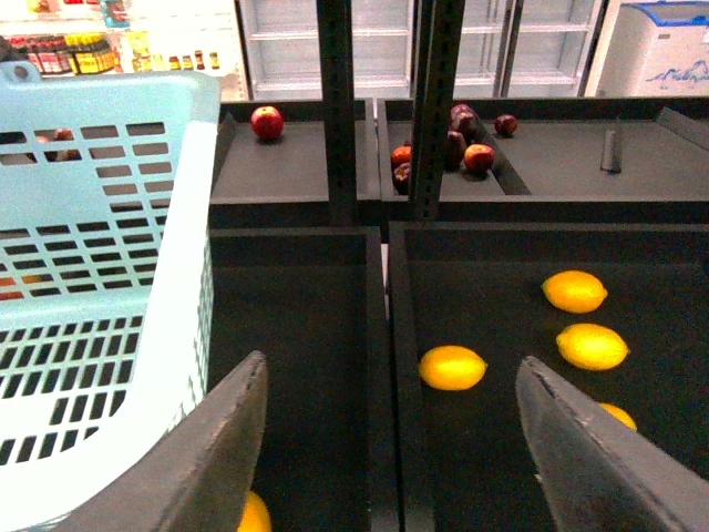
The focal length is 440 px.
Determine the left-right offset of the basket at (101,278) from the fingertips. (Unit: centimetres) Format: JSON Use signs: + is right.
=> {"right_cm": -23.1}
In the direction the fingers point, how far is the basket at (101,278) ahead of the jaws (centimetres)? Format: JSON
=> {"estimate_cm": 25.4}
